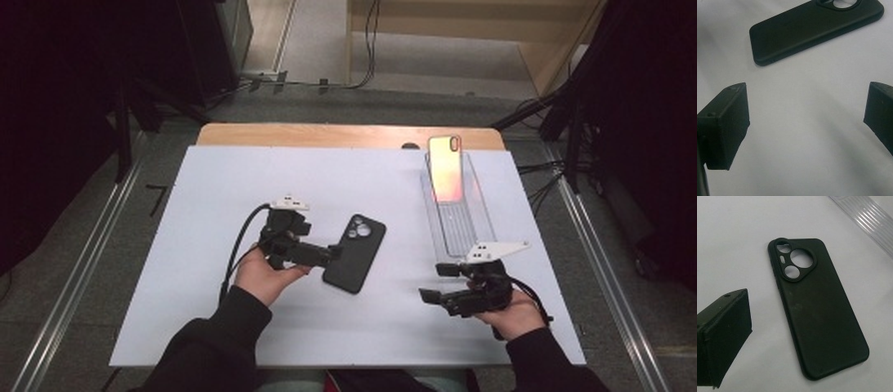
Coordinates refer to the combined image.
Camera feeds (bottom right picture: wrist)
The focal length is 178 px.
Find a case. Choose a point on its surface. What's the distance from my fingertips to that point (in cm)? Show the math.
Where the fingertips would meet: at (828, 297), depth ≈ 11.2 cm
Case: at (819, 306), depth ≈ 19.5 cm
Forward = object depth - fingertip depth = 19.5 - 11.2 = 8.3 cm
Right of the fingertips ≈ -0.2 cm
Down from the fingertips ≈ 1.2 cm
Distance = √(forward² + right² + down²) = √(8.3² + (-0.2)² + 1.2²) = 8.4 cm
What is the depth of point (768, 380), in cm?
15.6
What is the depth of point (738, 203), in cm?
23.9
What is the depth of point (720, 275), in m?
0.19
